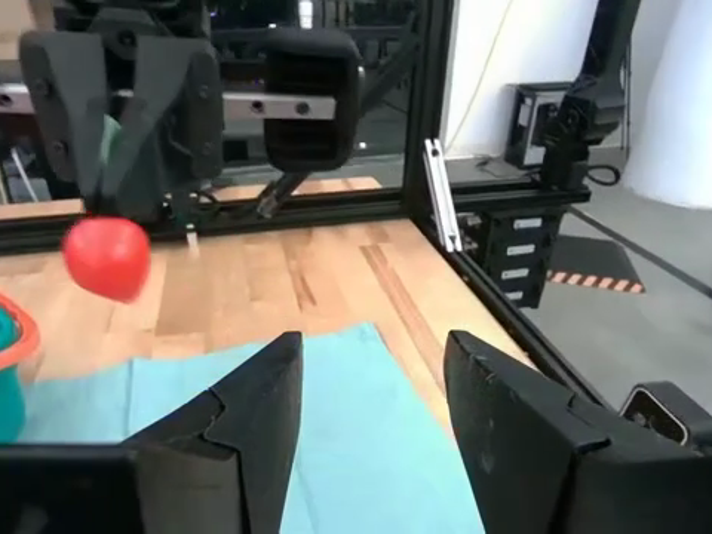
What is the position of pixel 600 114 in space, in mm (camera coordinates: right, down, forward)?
(327, -204, 659)

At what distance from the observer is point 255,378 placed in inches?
3.08

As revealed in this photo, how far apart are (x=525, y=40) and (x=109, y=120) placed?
3291mm

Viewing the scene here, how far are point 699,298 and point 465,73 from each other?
68.28 inches

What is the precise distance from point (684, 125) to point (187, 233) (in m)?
3.01

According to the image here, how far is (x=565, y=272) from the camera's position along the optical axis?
7.038 ft

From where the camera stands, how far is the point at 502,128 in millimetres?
3213

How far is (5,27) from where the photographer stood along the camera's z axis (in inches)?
34.65

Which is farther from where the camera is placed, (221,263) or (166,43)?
(221,263)

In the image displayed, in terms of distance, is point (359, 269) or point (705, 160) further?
point (705, 160)

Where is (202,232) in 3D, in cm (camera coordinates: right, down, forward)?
(-19.8, -4.5, 61.1)

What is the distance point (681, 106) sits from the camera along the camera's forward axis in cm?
269.6

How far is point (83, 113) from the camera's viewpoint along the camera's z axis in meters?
0.17

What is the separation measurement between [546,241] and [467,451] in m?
0.71

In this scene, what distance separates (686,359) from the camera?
5.415ft

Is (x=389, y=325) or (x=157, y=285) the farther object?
(x=157, y=285)

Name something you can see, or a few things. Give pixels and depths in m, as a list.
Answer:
- small red berry (107, 255): 0.138 m

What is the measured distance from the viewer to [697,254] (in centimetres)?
233.0
